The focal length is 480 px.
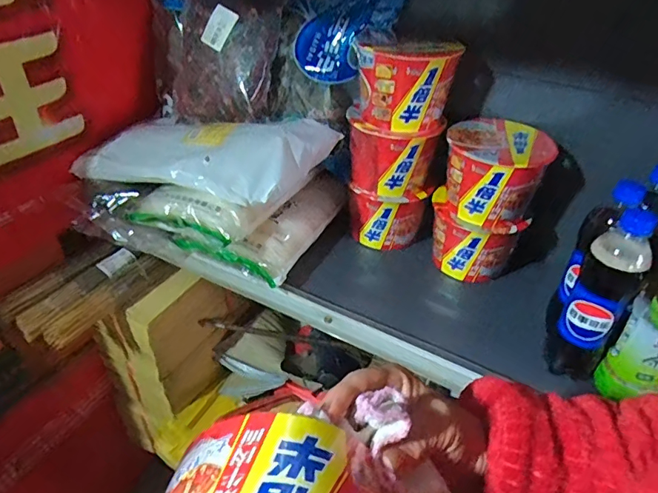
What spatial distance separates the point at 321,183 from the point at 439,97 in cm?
24.5

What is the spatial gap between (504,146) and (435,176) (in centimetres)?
12.7

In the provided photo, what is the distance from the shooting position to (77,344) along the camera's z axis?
0.959 m

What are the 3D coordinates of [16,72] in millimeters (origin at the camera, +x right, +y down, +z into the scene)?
(-454, -254, 705)

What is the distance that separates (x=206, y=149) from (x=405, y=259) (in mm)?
358

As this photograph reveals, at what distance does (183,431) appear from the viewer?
94.9 centimetres

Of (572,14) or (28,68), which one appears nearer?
(572,14)

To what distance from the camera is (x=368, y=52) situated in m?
0.645

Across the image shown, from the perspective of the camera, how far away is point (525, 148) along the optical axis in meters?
0.658

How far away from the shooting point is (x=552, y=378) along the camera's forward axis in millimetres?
608

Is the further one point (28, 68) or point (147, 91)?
point (147, 91)

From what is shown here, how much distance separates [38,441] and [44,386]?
0.107 m

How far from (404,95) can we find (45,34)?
21.52 inches

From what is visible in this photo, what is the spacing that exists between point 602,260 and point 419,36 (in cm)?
46.1

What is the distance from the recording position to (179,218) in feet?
2.244

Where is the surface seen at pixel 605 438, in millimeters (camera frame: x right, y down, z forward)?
(181, 125, 316)

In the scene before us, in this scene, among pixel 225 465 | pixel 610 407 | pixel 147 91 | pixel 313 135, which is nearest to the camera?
pixel 225 465

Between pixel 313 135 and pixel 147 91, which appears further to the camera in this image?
pixel 147 91

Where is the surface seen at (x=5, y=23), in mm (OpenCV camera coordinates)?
(-452, -312, 677)

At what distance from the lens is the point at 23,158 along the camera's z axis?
0.754 metres

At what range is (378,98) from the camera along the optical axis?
65.9 cm

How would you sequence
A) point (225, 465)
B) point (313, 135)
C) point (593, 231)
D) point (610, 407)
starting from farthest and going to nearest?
point (313, 135), point (593, 231), point (610, 407), point (225, 465)

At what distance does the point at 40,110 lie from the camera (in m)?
0.747
